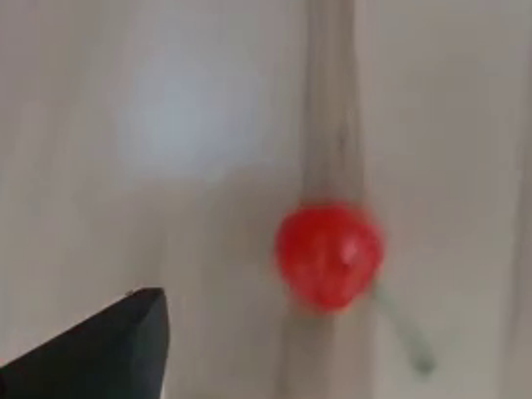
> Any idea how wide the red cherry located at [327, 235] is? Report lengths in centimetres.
~2.4 cm.
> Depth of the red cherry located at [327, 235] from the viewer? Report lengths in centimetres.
~14.6 cm.
